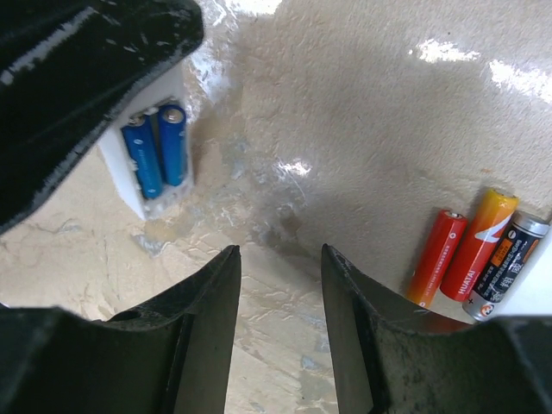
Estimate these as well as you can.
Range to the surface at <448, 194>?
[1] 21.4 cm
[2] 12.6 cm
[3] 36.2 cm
2
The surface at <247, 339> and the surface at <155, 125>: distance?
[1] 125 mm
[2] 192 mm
1
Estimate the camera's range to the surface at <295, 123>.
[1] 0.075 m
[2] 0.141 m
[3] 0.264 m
2
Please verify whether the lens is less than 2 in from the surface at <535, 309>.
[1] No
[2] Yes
1
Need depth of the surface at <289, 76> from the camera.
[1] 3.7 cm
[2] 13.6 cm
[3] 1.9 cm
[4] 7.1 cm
2
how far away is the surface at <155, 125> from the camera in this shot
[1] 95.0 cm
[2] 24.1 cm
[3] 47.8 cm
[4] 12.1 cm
4
